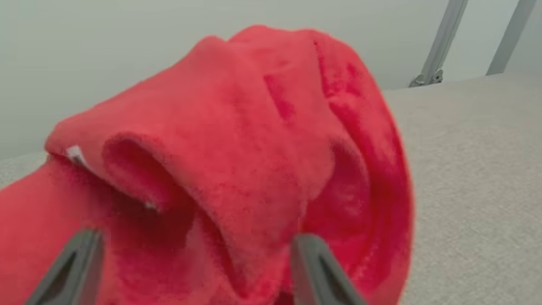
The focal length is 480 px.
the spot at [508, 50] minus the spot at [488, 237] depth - 0.678 metres.
